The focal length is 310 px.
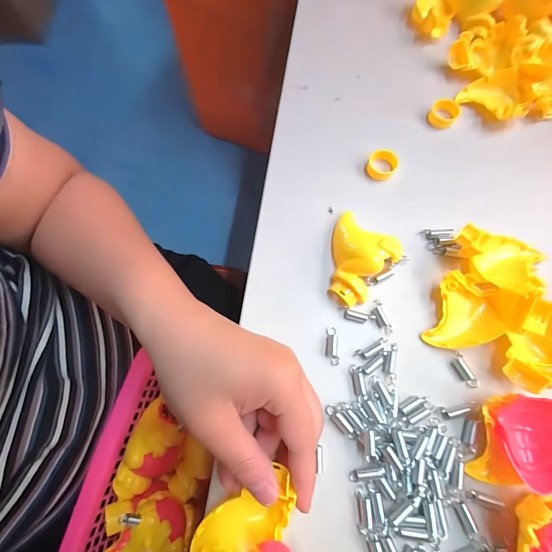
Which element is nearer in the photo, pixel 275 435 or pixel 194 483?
pixel 275 435

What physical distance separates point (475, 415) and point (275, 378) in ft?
0.495

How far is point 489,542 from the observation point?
191mm

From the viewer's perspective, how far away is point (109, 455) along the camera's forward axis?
289 millimetres

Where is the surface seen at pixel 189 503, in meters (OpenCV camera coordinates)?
(-0.080, 0.210, 0.282)

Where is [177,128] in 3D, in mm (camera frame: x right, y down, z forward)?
(-452, -675, 1395)

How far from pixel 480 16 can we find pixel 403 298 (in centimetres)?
30.0

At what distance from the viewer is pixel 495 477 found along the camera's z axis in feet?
0.655

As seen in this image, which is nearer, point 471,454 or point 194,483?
point 471,454

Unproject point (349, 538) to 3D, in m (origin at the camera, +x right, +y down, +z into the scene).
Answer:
(0.048, 0.170, 0.198)

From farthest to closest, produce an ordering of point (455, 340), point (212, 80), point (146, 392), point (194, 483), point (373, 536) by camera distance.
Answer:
point (212, 80)
point (146, 392)
point (194, 483)
point (455, 340)
point (373, 536)

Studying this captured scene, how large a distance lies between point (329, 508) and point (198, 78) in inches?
46.00

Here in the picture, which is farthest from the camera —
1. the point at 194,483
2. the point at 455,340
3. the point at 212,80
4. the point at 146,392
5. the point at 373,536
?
the point at 212,80

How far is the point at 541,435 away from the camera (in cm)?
19.6

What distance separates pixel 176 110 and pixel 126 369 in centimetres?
133.2

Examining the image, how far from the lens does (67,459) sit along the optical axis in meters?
0.289

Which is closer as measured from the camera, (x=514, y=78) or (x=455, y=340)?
(x=455, y=340)

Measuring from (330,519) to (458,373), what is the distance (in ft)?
0.444

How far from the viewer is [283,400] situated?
0.171 meters

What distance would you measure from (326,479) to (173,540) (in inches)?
5.51

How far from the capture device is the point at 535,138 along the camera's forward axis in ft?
0.951

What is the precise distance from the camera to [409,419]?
0.212 metres

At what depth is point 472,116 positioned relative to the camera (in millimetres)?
291
